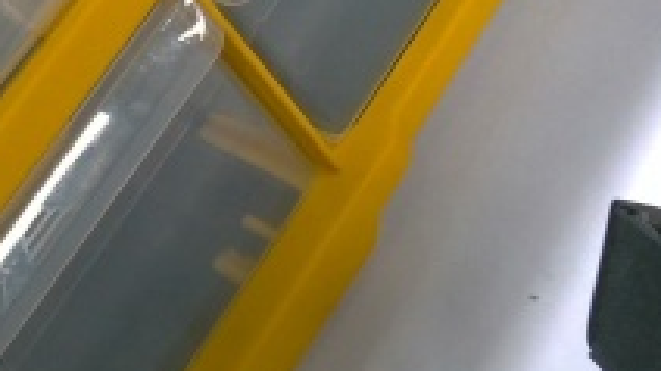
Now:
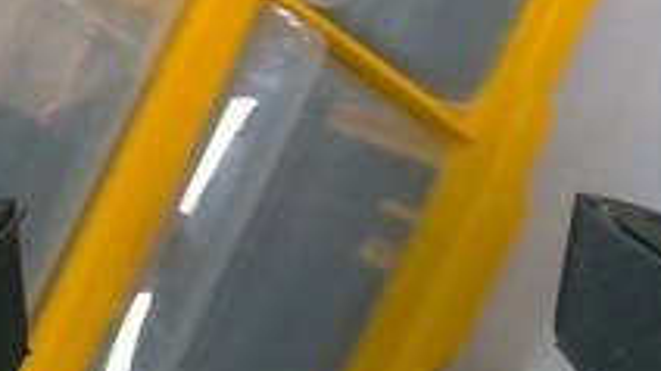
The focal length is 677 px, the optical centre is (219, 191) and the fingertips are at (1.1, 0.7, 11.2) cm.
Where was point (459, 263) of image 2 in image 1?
[307, 284]
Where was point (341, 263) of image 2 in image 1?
[194, 271]
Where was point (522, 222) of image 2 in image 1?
[370, 255]
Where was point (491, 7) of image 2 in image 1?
[372, 51]
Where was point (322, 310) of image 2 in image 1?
[169, 313]
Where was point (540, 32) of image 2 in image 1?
[411, 84]
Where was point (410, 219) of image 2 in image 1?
[267, 236]
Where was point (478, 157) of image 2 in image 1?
[340, 187]
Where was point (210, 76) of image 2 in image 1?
[103, 50]
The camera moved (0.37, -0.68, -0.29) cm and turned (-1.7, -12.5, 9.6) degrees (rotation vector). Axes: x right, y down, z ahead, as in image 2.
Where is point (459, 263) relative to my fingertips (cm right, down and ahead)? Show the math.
Same point in image 1: (307, 284)
Lens distortion: small
With the camera's turn undone = (307, 284) rotated by (1.7, 12.5, -9.6) degrees = (477, 239)
Disparity in y = 239 - 263 = -24 px
Pixels from centre = 239 - 191 = 48 px
Depth = (focal length * move down - pixels from centre * move ahead) / disparity = (677 * (-0.68) - 48 * (-0.29)) / (-24) = (-460.36 - (-13.92)) / (-24) = -446.44 / (-24) = 18.6 cm
Right of the camera = (x - centre x) * depth / focal length = (459 - 219) * 18.6 / 677 = 6.6 cm
Down from the camera = (y - centre y) * depth / focal length = (263 - 191) * 18.6 / 677 = 2.0 cm
Offset = (right, down, depth) - fingertips = (6.6, 2.0, 18.6) - (1.1, 0.7, 11.2) = (5.5, 1.3, 7.4) cm
Is that point where the fingertips would close? no
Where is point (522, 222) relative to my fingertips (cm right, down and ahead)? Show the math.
Same point in image 1: (370, 255)
Lens distortion: small
With the camera's turn undone = (370, 255) rotated by (1.7, 12.5, -9.6) degrees = (542, 198)
Disparity in y = 198 - 222 = -24 px
Pixels from centre = 198 - 191 = 7 px
Depth = (focal length * move down - pixels from centre * move ahead) / disparity = (677 * (-0.68) - 7 * (-0.29)) / (-24) = (-460.36 - (-2.03)) / (-24) = -458.33 / (-24) = 19.1 cm
Right of the camera = (x - centre x) * depth / focal length = (522 - 219) * 19.1 / 677 = 8.5 cm
Down from the camera = (y - centre y) * depth / focal length = (222 - 191) * 19.1 / 677 = 0.9 cm
Offset = (right, down, depth) - fingertips = (8.5, 0.9, 19.1) - (1.1, 0.7, 11.2) = (7.4, 0.2, 7.9) cm
Is that point where the fingertips would close? no
